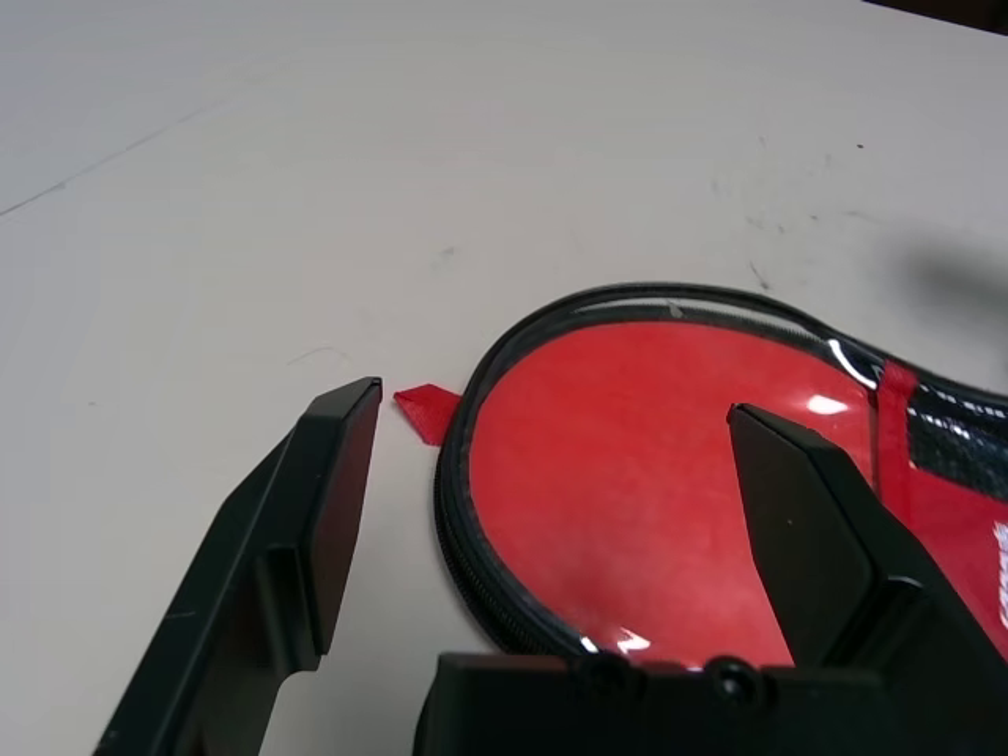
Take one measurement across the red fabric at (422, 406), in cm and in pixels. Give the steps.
Actual size: about 2.1 cm
Endpoints: (414, 428), (431, 384)
Apparent size = sqrt((431 - 414)^2 + (428 - 384)^2) = 47 px
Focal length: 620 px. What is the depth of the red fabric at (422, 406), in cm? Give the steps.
Depth = focal length * actual size / apparent size = 620 * 2.1 / 47 = 27.7 cm
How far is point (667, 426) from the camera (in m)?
0.25
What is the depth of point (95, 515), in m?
0.22
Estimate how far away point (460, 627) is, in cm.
20.7
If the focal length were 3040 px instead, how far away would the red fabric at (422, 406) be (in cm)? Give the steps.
Depth = focal length * actual size / apparent size = 3040 * 2.1 / 47 = 135.8 cm
